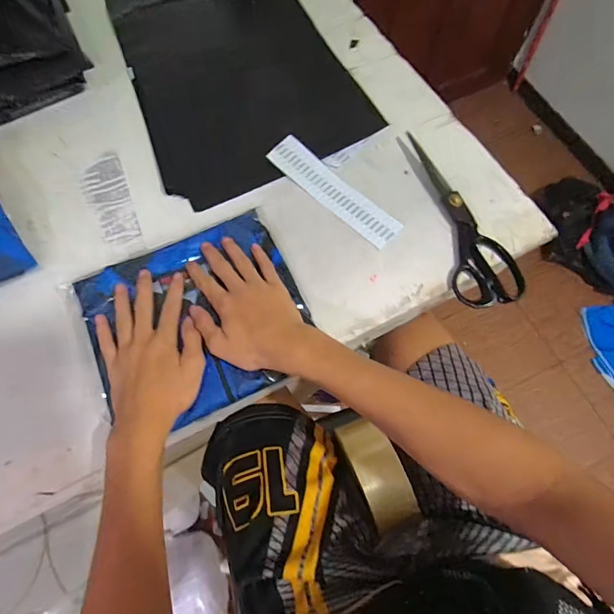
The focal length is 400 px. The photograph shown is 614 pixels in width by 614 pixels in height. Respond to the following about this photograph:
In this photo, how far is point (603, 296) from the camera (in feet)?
4.466

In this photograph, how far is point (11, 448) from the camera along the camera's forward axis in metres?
0.405

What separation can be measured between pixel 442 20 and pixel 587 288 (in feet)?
3.492

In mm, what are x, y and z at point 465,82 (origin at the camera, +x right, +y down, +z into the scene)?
(598, -848, 1489)

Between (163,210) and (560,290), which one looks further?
(560,290)

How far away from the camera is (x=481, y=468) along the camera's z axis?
0.976 ft

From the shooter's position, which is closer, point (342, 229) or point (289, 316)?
point (289, 316)

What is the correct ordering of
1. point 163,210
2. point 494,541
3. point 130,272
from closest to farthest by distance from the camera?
1. point 494,541
2. point 130,272
3. point 163,210

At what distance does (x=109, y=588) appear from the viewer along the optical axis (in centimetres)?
28.2

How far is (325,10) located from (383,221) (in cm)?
38.4

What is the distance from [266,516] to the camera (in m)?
0.416

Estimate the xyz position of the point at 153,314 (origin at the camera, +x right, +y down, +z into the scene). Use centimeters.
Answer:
(-16.5, 0.8, 42.5)

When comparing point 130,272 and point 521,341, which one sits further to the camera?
point 521,341

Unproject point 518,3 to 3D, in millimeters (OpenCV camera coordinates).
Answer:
(785, -1129, 1470)

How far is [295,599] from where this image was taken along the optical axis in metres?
0.382

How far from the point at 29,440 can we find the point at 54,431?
0.027 m

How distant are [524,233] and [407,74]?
0.292 m

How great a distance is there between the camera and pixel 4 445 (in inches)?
15.97

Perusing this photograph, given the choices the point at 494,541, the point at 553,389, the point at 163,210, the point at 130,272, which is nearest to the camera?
the point at 494,541

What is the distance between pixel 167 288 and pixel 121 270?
65 mm

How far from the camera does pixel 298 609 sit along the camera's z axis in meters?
0.376

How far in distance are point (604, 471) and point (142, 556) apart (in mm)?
1359

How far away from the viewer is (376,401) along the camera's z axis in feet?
1.104
